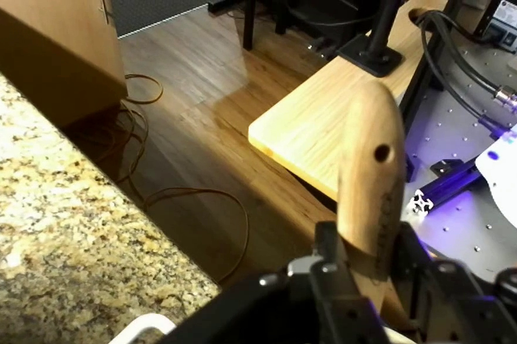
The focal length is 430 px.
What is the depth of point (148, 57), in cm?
195.2
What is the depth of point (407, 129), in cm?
54.8
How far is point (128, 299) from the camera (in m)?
0.43
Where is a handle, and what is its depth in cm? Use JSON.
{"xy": [371, 170], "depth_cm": 13.9}
